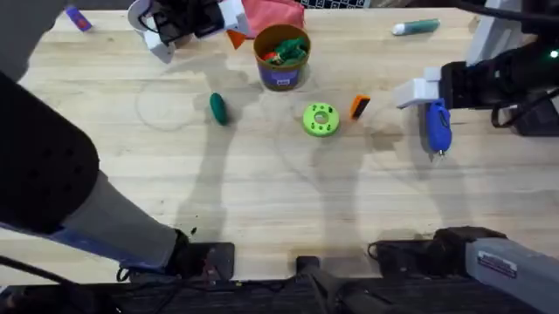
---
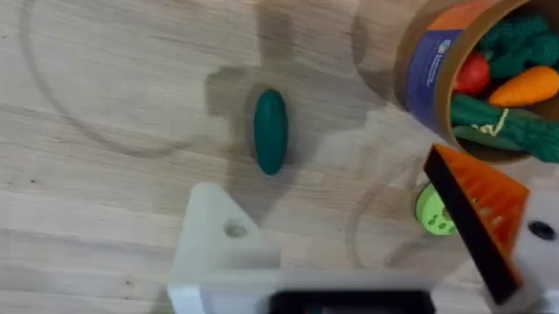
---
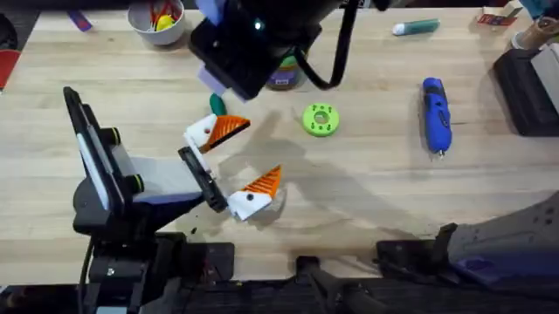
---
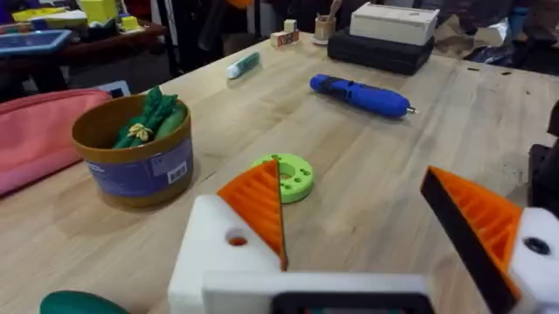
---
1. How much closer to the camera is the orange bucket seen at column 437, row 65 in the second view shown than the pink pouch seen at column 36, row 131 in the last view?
0.179m
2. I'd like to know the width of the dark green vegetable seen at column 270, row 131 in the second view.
0.036m
